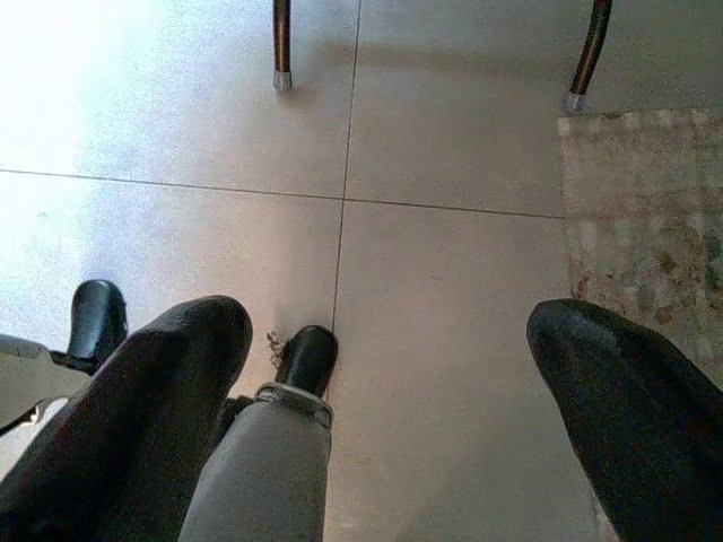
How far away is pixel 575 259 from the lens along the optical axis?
0.66 metres

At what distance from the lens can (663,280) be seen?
2.181 feet

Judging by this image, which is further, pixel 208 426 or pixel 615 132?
pixel 615 132

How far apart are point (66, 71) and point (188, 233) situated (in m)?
0.29

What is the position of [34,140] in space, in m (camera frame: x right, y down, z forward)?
(-0.464, -0.183, 0.650)

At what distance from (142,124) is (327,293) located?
35.5cm

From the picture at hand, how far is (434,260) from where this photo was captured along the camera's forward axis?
2.145 ft

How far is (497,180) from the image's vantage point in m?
0.66

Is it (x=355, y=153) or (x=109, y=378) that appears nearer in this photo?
(x=109, y=378)

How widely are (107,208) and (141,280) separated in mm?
113

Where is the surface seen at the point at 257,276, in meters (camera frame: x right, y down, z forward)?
(-0.147, 0.010, 0.647)

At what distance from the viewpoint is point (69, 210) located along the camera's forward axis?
2.117 ft

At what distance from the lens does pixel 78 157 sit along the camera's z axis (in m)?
0.65

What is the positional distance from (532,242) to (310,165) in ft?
1.10

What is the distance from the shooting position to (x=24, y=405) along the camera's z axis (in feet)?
1.64

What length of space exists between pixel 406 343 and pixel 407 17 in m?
0.47

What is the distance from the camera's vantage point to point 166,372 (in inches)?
2.71

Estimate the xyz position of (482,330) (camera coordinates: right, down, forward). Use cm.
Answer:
(17.2, 8.7, 65.4)

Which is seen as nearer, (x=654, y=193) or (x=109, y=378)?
(x=109, y=378)

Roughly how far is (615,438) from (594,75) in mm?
731

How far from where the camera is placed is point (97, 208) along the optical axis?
0.65 metres
